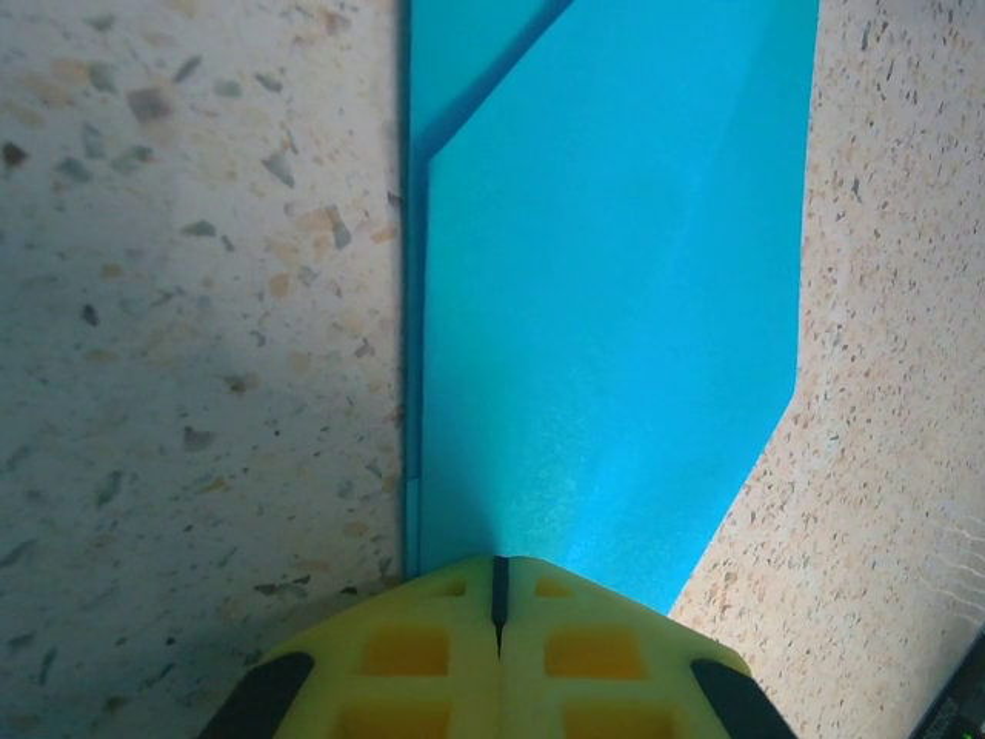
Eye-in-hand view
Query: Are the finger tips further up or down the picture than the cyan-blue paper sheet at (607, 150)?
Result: down
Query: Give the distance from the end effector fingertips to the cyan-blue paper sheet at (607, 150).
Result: approximately 2.7 inches
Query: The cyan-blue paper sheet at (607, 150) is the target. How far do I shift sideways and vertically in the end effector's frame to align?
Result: right 0.6 inches / up 2.4 inches
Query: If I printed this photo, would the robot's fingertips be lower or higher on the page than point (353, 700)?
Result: higher
